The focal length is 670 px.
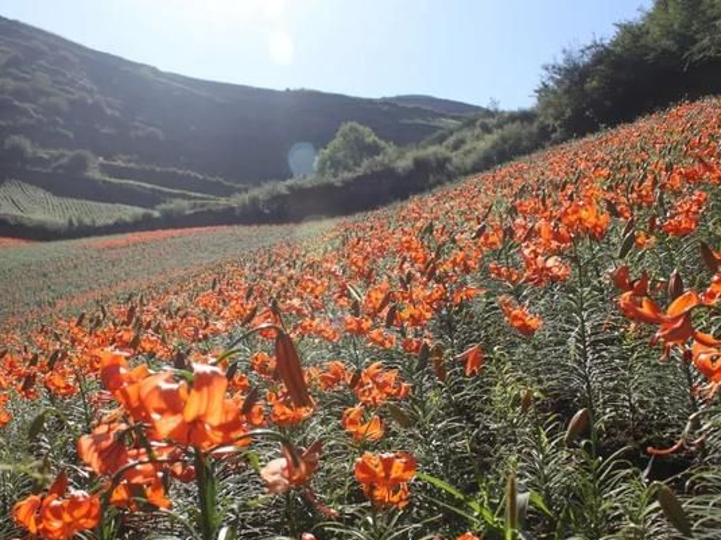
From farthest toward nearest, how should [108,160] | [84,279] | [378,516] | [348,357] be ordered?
[108,160], [84,279], [348,357], [378,516]

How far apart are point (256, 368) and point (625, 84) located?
21873 mm

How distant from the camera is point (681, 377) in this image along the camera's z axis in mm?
2929

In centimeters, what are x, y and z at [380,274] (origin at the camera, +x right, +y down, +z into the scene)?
(19, 4, 641)

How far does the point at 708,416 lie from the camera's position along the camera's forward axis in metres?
2.64

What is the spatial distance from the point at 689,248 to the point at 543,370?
1.16m

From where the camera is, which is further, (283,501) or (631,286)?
(283,501)

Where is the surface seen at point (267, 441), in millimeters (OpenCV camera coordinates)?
(-476, 875, 3422)

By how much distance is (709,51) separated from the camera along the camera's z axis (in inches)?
771

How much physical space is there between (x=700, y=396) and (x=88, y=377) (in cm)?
432

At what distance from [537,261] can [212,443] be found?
2.45 meters

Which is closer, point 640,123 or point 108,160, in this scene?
point 640,123

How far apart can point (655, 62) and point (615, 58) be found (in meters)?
1.25

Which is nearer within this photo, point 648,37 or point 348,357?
point 348,357

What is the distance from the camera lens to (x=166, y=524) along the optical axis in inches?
114

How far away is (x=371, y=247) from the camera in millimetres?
6762

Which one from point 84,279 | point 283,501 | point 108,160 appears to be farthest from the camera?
point 108,160

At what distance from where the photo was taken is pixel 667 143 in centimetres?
705

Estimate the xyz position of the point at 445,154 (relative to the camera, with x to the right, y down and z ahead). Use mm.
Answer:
(3315, -4534, 26334)

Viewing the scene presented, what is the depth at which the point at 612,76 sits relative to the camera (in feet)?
72.3

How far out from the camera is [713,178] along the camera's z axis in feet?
13.4

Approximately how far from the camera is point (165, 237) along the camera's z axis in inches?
1012

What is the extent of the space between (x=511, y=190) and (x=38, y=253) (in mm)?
22573
